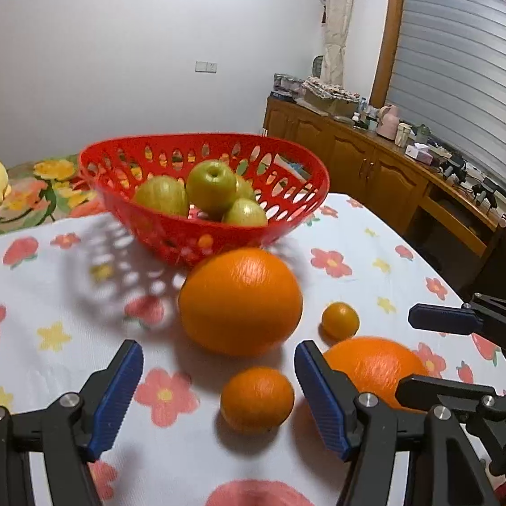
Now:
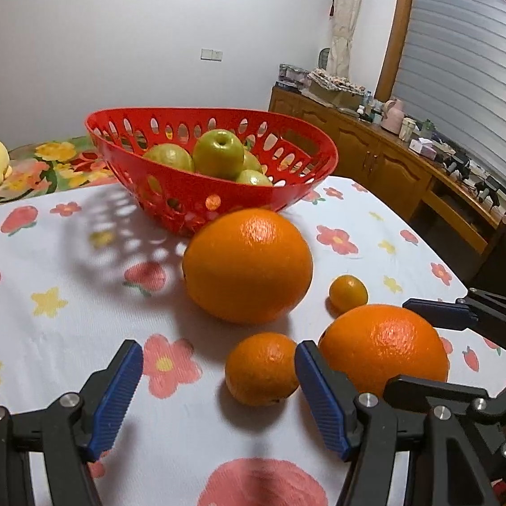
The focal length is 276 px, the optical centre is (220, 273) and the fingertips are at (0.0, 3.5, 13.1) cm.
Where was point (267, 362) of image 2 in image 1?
[258, 397]
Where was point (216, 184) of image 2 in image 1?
[208, 226]
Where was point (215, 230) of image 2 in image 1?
[208, 272]
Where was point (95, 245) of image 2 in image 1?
[95, 279]
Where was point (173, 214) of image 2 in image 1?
[169, 250]
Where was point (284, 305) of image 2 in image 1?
[275, 339]
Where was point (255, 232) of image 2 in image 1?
[245, 274]
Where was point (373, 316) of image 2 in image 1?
[358, 351]
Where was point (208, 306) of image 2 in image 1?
[204, 342]
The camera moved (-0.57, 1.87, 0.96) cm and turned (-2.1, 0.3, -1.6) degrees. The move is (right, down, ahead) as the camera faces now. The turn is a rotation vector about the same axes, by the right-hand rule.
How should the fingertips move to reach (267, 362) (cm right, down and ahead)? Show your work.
Same point in image 1: (258, 397)
Lens distortion: too large to triangulate
Depth ≈ 13.4 cm
Right of the camera ≈ 2.4 cm
Down from the camera ≈ 4.6 cm
From the fingertips = (right, down, depth) − fingertips = (2.4, 4.6, 13.4) − (0.0, 3.5, 13.1) = (2.4, 1.1, 0.3) cm
Between the fingers? maybe
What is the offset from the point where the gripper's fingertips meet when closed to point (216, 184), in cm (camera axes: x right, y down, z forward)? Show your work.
Same point in image 1: (208, 226)
Lens distortion: too large to triangulate
Depth ≈ 16.3 cm
Right of the camera ≈ -0.2 cm
Down from the camera ≈ -5.5 cm
From the fingertips = (right, down, depth) − fingertips = (-0.2, -5.5, 16.3) − (0.0, 3.5, 13.1) = (-0.2, -9.0, 3.2) cm
Between the fingers? no
